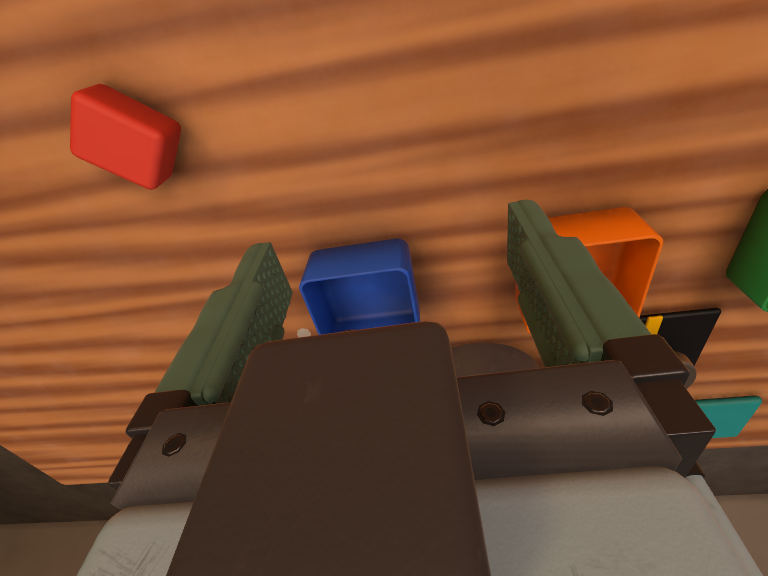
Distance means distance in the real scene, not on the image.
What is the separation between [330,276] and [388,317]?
0.105 metres

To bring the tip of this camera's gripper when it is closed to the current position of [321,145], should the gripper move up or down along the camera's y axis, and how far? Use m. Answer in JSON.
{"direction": "up", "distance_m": 0.095}

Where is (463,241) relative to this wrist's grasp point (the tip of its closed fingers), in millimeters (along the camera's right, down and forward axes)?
(70, -27, 185)

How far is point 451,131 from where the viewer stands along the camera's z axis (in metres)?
0.283

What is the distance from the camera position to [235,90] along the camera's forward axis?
270 mm

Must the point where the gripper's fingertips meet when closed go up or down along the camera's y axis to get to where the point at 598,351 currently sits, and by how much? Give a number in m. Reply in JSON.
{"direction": "down", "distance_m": 0.030}

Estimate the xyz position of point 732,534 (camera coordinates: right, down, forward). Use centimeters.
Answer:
(29.0, 20.5, 31.3)

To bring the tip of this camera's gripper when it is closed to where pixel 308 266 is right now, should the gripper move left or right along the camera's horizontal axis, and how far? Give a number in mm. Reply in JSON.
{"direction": "left", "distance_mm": 69}

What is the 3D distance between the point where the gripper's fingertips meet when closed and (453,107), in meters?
0.170

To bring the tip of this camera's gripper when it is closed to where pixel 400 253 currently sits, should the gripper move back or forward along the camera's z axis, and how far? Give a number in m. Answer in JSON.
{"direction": "forward", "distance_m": 0.162}

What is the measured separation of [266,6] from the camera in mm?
239

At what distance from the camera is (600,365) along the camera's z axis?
0.070 meters

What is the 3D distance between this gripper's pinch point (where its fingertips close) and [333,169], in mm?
173

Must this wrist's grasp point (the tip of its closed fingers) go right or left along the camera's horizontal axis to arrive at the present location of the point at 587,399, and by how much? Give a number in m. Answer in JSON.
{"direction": "right", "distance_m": 0.032}

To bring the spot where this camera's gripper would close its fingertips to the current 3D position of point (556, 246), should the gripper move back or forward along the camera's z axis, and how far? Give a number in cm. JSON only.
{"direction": "back", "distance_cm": 4.3}

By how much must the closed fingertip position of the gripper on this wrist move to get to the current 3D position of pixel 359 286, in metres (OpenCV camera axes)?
(-0.027, 0.014, 0.219)

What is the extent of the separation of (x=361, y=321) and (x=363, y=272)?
104 millimetres

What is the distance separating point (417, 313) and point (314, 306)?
0.310 ft

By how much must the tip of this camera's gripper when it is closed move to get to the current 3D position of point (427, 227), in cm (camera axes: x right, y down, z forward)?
(3.6, -3.8, 17.7)

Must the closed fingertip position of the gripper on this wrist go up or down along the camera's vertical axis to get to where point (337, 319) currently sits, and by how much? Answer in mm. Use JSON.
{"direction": "down", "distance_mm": 49}
